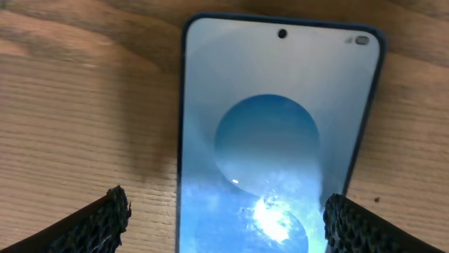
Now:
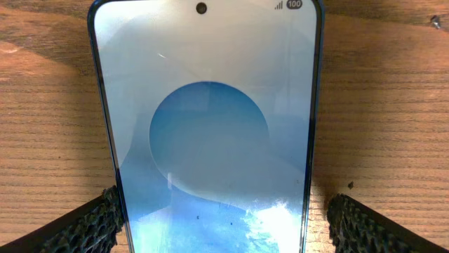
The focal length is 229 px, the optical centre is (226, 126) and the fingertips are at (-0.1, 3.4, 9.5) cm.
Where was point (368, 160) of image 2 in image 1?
[397, 180]
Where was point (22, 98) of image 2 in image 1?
[105, 84]
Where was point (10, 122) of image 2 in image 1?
[90, 104]
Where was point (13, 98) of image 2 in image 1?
[97, 83]
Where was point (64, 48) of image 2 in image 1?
[151, 47]
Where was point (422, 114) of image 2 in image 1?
out of view
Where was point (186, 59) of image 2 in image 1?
[262, 74]
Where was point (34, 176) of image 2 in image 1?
[99, 153]
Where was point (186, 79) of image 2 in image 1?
[259, 91]
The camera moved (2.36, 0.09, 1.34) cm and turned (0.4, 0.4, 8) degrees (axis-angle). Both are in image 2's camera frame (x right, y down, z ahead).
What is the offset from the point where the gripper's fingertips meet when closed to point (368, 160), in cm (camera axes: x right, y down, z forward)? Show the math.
Same point in image 1: (397, 180)
Lens distortion: small
Corrected for the turn = (397, 180) rotated by (-0.4, -0.4, -8) degrees = (401, 157)
Shift in x = 401 - 368 = 33 px
Pixels from centre = 401 - 226 = 175 px
Depth = (focal length × move right - pixels from centre × move ahead) / shift = (229 × 2.36 - 175 × 1.34) / 33 = (540.44 - 234.5) / 33 = 305.94 / 33 = 9.3 cm
Right of the camera = (x - centre x) × depth / focal length = (368 - 226) × 9.3 / 229 = 5.8 cm
Down from the camera = (y - centre y) × depth / focal length = (160 - 126) × 9.3 / 229 = 1.4 cm
Offset = (right, down, depth) - fingertips = (5.8, 1.4, 9.3) - (-0.1, 3.4, 9.5) = (5.9, -2.0, -0.2) cm
Between the fingers? no
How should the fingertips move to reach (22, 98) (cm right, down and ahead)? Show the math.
Same point in image 1: (105, 84)
Lens distortion: small
Corrected for the turn = (105, 84) rotated by (-0.4, -0.4, -8) degrees = (98, 103)
Shift in x = 98 - 22 = 76 px
Pixels from centre = 98 - 226 = -128 px
Depth = (focal length × move right - pixels from centre × move ahead) / shift = (229 × 2.36 - (-128) × 1.34) / 76 = (540.44 - (-171.52)) / 76 = 711.96 / 76 = 9.4 cm
Right of the camera ≈ -8.5 cm
Down from the camera ≈ -1.2 cm
Offset = (right, down, depth) - fingertips = (-8.5, -1.2, 9.4) - (-0.1, 3.4, 9.5) = (-8.4, -4.6, -0.1) cm
Between the fingers? no
